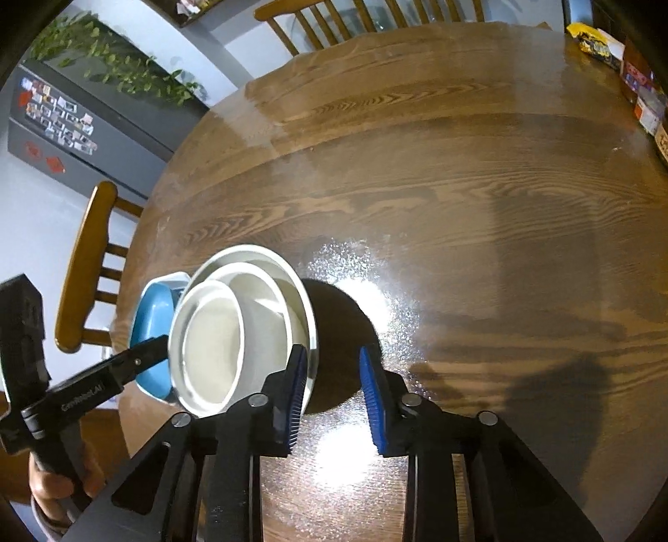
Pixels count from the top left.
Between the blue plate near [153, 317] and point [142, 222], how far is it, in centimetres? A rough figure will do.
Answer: I'd say 29 cm.
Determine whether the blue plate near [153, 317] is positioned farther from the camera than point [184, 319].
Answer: yes
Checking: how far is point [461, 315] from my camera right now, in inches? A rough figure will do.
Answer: It's about 6 in away.
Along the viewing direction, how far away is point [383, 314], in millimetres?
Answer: Point [383, 314] sits about 172 mm away.
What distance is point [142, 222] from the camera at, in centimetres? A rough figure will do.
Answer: I'd say 44 cm.
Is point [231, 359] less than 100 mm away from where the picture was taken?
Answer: no
